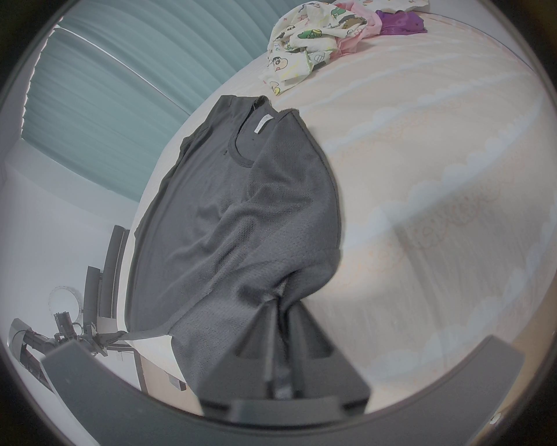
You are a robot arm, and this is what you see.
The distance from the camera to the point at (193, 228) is 7.1 inches.
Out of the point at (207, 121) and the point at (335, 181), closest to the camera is the point at (335, 181).
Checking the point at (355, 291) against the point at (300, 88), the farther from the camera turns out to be the point at (300, 88).
